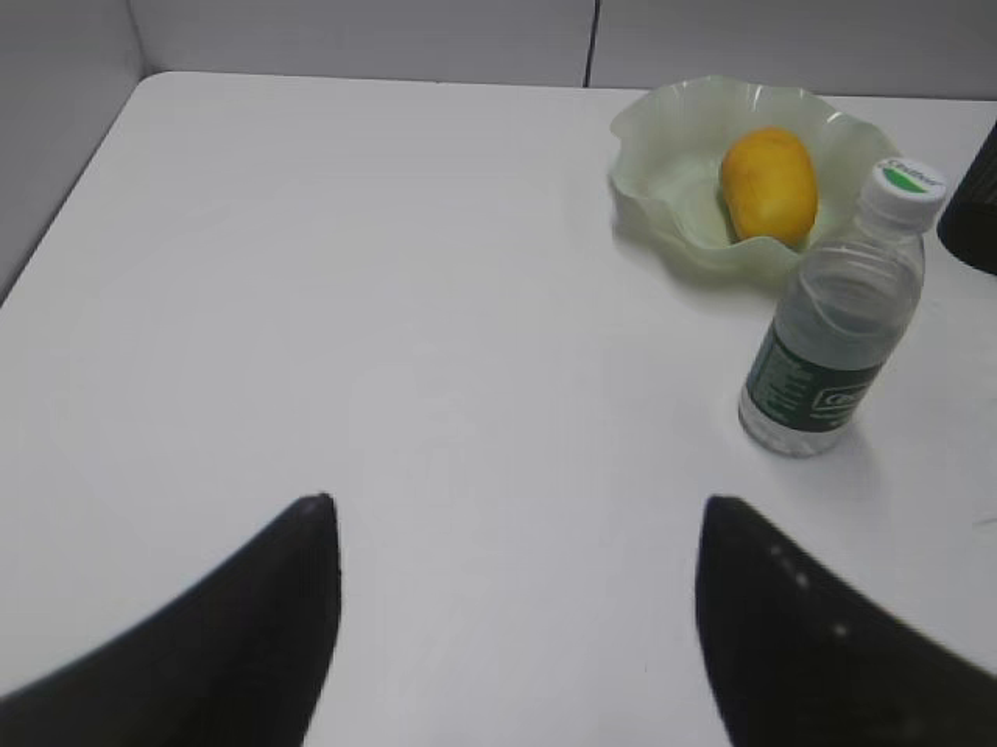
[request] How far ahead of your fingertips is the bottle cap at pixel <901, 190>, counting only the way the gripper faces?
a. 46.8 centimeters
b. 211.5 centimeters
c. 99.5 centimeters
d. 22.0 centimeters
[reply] d
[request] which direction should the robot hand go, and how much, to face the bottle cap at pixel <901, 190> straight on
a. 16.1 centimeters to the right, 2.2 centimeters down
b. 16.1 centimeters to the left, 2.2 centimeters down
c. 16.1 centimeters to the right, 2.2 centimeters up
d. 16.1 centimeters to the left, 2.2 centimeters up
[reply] c
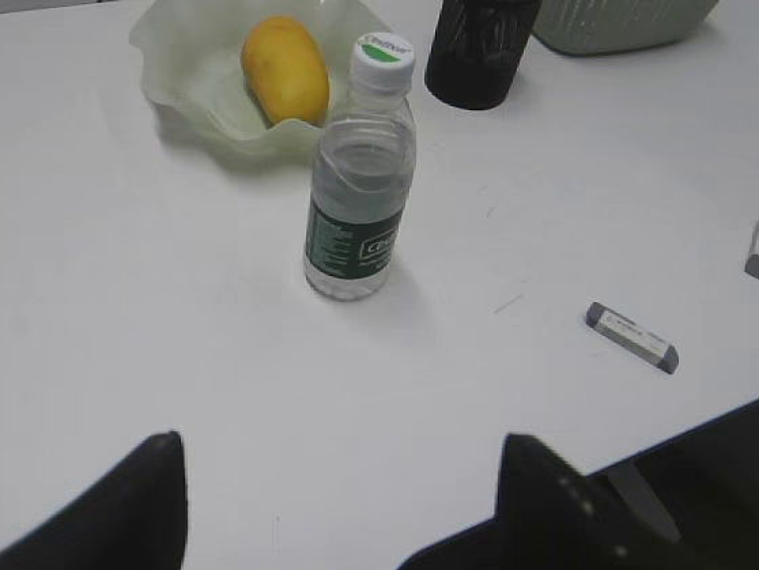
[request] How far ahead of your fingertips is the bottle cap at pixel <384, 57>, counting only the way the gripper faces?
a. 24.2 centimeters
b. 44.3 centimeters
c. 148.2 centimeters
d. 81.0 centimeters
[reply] a
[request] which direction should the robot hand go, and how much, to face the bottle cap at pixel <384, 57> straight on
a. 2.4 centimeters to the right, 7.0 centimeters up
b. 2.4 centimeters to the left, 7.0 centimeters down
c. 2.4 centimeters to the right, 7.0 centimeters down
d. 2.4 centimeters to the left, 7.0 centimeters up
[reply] a
